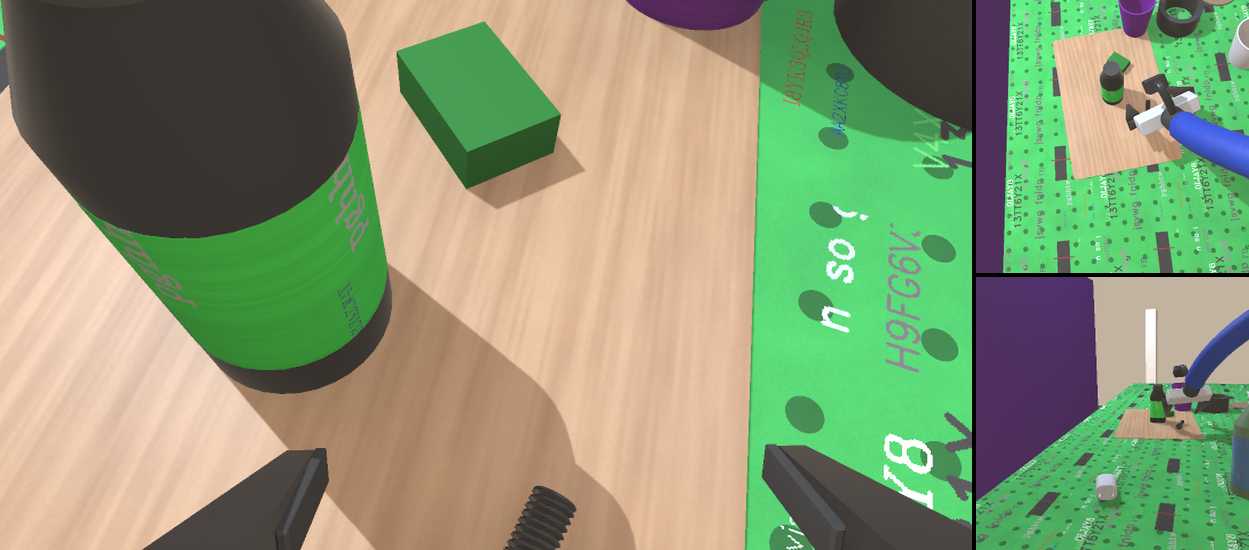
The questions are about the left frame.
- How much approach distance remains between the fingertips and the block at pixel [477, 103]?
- 78 millimetres
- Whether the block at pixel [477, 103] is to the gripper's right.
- No
